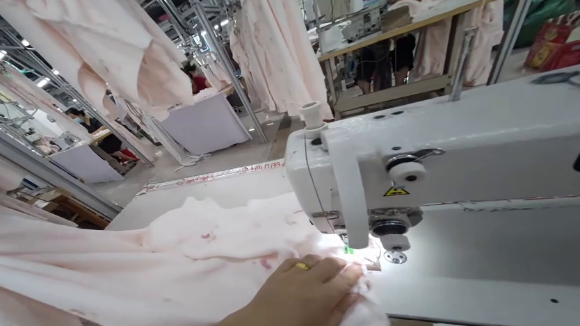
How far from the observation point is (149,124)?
231.5cm

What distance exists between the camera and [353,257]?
0.277 metres

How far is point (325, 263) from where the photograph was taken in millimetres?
233

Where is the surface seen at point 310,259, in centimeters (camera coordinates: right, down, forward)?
(2.3, 14.5, 23.8)

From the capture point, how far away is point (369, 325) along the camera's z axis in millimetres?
199

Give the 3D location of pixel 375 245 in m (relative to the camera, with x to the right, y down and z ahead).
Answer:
(0.109, 0.144, 0.297)

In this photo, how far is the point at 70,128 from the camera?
233.5 cm

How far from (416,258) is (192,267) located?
29.1cm

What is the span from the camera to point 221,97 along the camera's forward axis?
2.189 metres

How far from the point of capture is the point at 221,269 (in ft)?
0.919

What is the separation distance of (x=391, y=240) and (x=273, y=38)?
1263mm

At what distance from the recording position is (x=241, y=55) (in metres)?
2.426

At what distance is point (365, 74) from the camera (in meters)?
2.557

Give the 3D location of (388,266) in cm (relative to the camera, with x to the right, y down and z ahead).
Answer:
(11.5, 16.4, 26.9)
